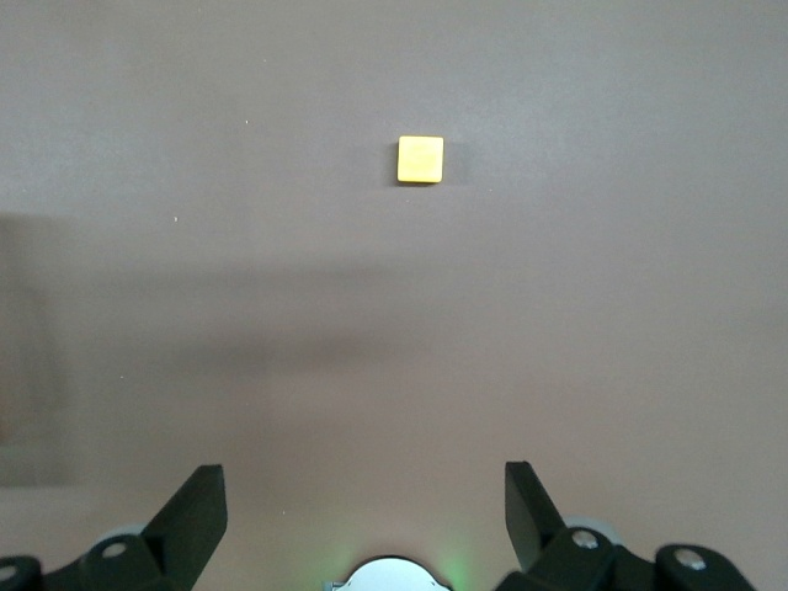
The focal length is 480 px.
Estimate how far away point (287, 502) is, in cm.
69.7
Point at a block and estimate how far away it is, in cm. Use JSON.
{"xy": [420, 163], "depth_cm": 55.2}
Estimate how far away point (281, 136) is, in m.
0.59
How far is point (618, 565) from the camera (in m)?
0.10
